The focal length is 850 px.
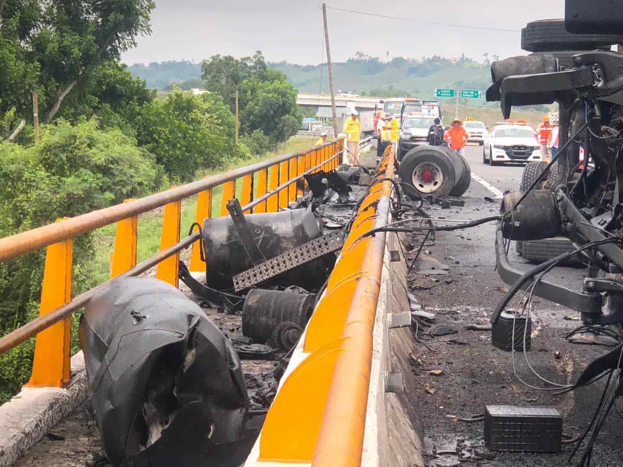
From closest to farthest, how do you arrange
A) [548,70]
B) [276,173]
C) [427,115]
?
[548,70]
[276,173]
[427,115]

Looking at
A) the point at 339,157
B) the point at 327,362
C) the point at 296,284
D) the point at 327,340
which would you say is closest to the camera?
the point at 327,362

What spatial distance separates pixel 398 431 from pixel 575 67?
202 cm

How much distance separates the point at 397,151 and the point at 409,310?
91.9 feet

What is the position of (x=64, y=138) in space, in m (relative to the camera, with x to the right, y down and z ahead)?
(-8.53, -3.30, 29.37)

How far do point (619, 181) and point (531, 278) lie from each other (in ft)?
2.40

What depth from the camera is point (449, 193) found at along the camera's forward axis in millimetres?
17588

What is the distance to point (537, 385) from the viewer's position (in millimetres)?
5721

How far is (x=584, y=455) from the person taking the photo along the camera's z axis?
3.62m

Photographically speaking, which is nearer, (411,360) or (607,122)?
(607,122)

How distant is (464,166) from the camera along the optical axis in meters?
18.3

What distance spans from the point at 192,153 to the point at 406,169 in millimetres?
38094

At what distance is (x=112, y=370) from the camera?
143 inches

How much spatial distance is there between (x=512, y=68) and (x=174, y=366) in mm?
3505

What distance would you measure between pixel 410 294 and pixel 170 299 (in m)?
4.63

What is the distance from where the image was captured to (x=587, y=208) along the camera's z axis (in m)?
5.56

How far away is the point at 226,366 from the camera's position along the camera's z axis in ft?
13.1

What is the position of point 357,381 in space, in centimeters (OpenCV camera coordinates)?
(11, 34, 199)

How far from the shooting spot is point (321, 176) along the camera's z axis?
13.9 meters

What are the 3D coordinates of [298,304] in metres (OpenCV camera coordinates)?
(-0.10, 0.52, 6.18)

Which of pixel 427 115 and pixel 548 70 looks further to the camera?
pixel 427 115

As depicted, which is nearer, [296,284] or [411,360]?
[411,360]

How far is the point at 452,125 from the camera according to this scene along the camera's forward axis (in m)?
29.1
